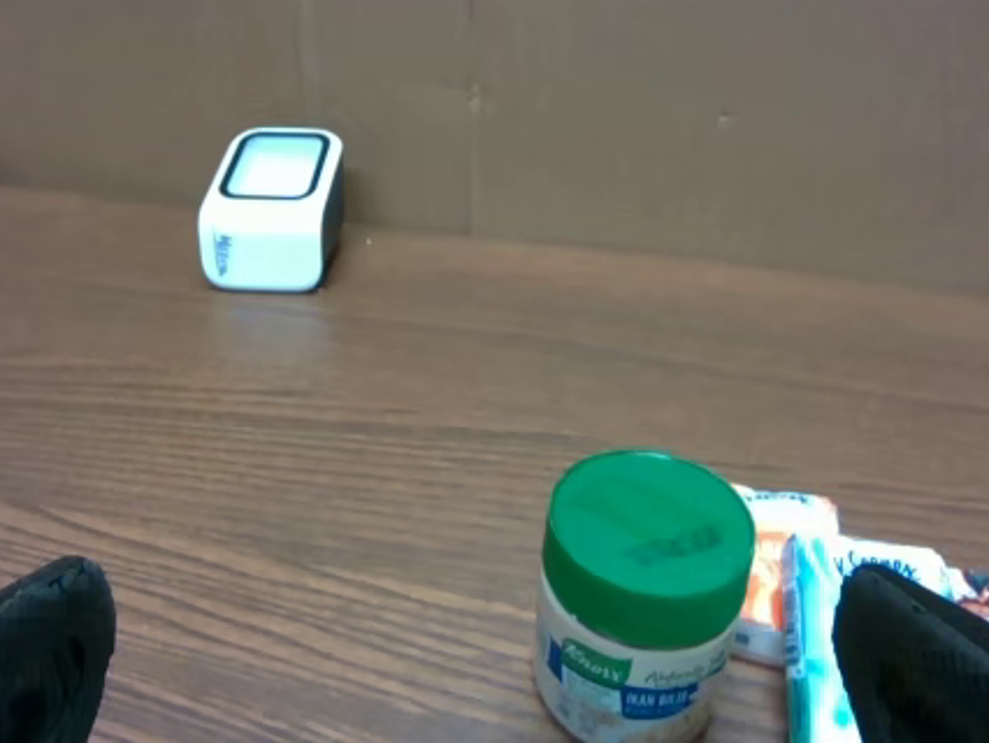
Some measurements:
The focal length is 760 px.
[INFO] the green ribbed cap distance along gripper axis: 10.7 centimeters
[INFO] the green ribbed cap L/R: Right
